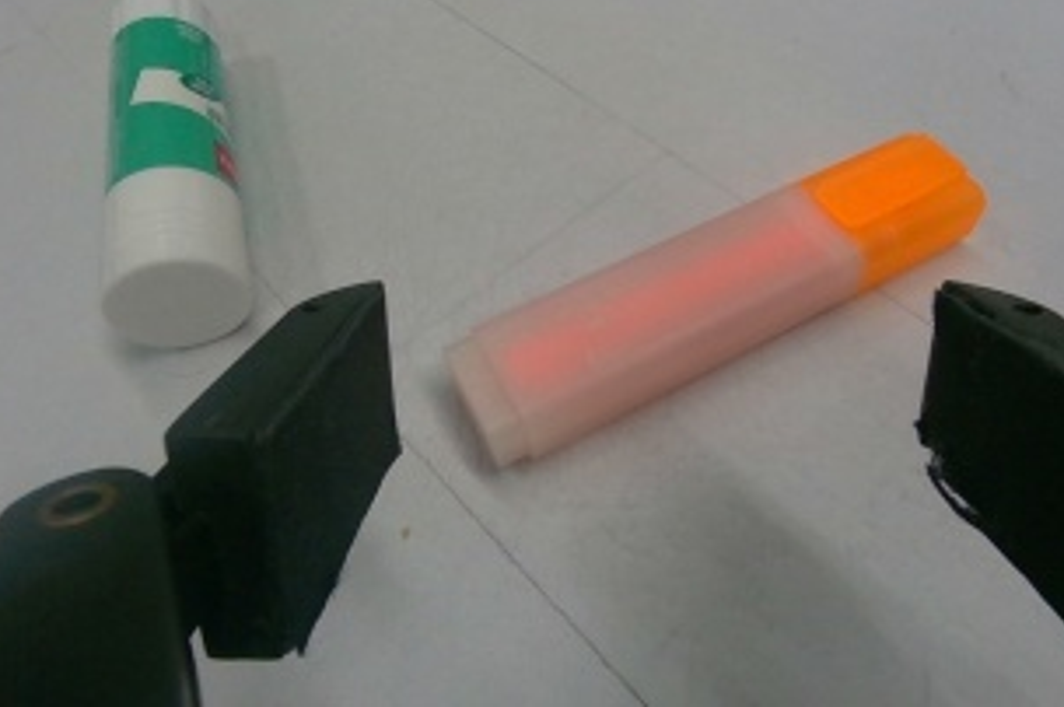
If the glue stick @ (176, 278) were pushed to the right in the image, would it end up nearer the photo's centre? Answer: yes
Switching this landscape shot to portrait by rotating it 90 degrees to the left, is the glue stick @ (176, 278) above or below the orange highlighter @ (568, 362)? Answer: below
